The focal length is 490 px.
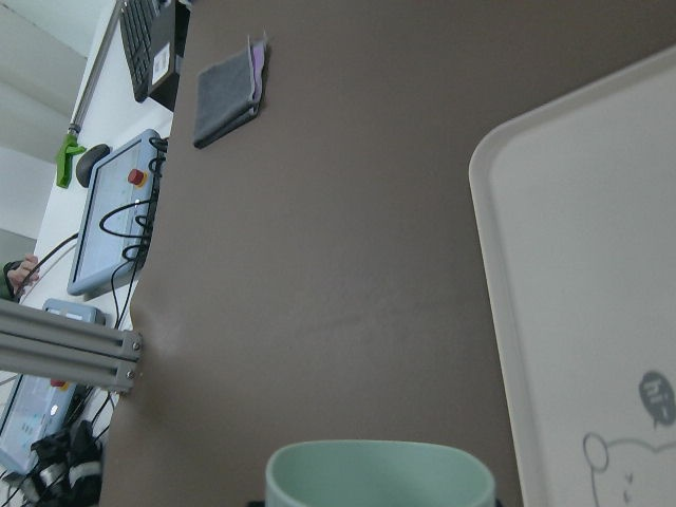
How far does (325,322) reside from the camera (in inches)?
17.04

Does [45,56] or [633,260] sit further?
[45,56]

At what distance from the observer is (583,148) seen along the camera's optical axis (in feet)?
1.12

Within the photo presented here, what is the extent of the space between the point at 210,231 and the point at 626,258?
44.0 centimetres

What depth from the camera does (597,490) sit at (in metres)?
0.27

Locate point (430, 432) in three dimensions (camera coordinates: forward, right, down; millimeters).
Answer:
(341, 64, 122)

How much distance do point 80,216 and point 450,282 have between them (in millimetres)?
985

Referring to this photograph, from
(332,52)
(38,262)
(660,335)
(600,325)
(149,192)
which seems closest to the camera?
(660,335)

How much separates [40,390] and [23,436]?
0.08 meters

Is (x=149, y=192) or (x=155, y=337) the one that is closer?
(x=155, y=337)

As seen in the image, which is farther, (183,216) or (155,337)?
(183,216)

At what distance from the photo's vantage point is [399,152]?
1.473 ft

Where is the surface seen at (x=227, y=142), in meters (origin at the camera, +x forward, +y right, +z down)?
(0.636, -0.144, -0.148)

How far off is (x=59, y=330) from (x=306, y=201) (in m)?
0.30

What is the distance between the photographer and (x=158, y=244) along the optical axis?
2.141ft

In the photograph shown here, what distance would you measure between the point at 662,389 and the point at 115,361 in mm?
525

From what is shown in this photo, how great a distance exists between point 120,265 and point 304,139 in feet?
1.33

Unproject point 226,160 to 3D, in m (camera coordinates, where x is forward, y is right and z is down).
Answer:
(0.623, -0.142, -0.122)

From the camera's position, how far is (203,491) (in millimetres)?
451

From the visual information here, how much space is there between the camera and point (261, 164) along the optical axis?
57.4 cm

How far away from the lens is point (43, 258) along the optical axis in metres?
1.14

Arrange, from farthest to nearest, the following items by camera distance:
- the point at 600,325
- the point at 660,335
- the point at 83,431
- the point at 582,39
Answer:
the point at 83,431, the point at 582,39, the point at 600,325, the point at 660,335

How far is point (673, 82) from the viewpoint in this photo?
12.60 inches
